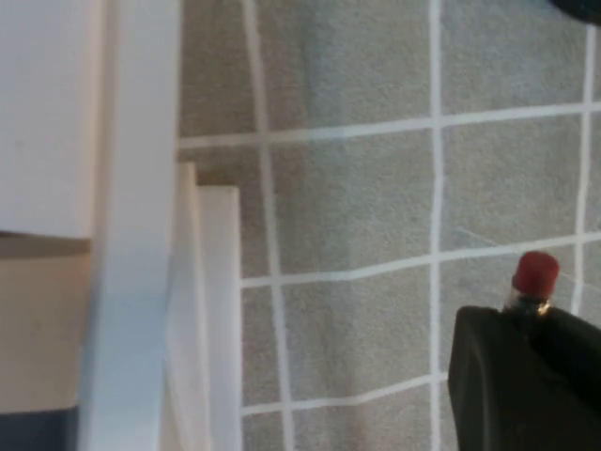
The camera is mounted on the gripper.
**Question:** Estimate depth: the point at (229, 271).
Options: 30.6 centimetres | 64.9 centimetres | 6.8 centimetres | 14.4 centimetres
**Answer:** 14.4 centimetres

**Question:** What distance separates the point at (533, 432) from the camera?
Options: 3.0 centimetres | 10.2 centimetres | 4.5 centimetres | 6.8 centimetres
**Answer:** 6.8 centimetres

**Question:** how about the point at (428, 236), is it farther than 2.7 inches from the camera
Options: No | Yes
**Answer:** Yes

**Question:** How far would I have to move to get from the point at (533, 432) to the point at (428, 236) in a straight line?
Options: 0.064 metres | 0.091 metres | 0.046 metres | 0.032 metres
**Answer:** 0.091 metres

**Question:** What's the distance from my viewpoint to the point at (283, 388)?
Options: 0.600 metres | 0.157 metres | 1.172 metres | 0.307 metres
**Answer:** 0.157 metres

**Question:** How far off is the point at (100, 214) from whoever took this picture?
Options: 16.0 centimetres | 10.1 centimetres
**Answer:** 10.1 centimetres

